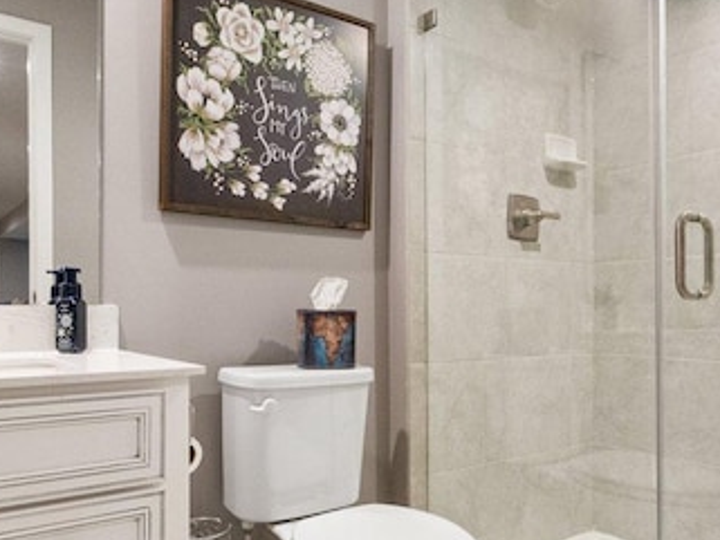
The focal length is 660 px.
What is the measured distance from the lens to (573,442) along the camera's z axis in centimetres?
215

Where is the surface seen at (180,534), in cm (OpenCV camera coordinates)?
(-31, 47, 116)

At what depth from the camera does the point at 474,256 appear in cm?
210

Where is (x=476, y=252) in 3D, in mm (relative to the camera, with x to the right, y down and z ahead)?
(376, -52, 2103)

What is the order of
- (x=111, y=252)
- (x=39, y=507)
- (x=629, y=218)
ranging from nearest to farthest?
(x=39, y=507) < (x=111, y=252) < (x=629, y=218)

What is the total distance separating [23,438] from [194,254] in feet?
2.62

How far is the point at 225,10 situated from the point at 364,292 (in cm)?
86

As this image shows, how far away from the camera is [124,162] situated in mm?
1670

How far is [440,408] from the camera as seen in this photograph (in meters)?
2.02

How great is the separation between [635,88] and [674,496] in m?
1.17

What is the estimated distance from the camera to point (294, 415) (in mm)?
1593

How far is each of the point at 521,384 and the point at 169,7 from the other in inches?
58.9

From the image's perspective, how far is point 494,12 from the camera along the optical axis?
2.17 m

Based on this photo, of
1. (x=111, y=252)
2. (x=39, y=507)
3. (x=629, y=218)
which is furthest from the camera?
(x=629, y=218)

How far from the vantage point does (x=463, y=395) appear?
206 centimetres

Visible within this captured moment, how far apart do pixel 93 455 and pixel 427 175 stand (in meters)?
1.32

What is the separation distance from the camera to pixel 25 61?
1582mm

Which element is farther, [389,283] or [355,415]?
[389,283]

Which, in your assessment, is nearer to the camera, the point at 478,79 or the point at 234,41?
the point at 234,41

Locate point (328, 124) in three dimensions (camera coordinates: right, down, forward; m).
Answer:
(-0.09, -0.41, 1.95)

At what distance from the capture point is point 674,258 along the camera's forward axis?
1656mm

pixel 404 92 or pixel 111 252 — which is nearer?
pixel 111 252

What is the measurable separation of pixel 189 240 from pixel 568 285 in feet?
3.97
